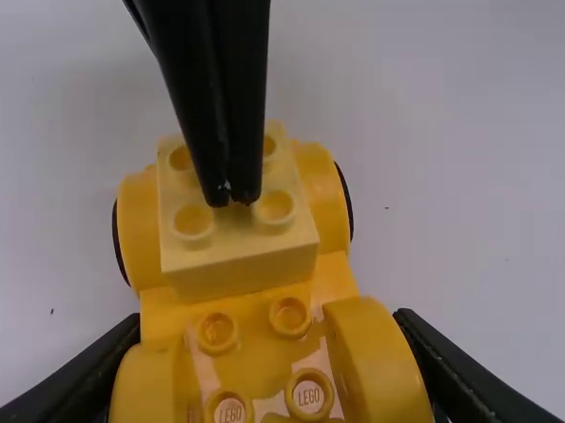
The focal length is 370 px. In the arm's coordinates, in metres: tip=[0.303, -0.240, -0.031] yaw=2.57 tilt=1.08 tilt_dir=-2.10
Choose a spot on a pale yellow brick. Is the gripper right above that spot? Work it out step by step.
Pale yellow brick: pixel (242, 269)
Where the gripper would land: (270, 333)
Error right in the picture: about -0.004 m
Error up in the picture: about 0.007 m
Picture right, in the arm's axes = (cos(yaw), sin(yaw)) = (cos(2.57), sin(2.57)) = (-0.841, 0.541)
Picture up, in the arm's axes = (-sin(yaw), cos(yaw)) = (-0.541, -0.841)
Move = error right * picture right + error up * picture up = -0.004 * (-0.841, 0.541) + 0.007 * (-0.541, -0.841) = (0.000, -0.008) m
Target = tip + move = (0.303, -0.240) + (0.000, -0.008) = (0.303, -0.248) m
Length of the move = sqrt(0.000^2 + (-0.008)^2) = 0.008 m
Lined up (within 0.02 m)? 0.008 < 0.02, so yes
